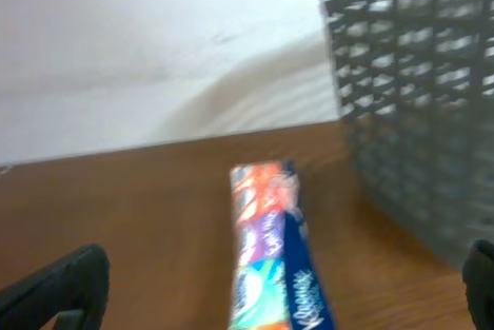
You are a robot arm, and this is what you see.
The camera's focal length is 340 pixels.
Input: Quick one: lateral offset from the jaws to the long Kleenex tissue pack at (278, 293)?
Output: About 1.4 centimetres left.
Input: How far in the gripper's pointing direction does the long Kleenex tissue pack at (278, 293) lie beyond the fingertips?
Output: I'd say 9.9 centimetres.
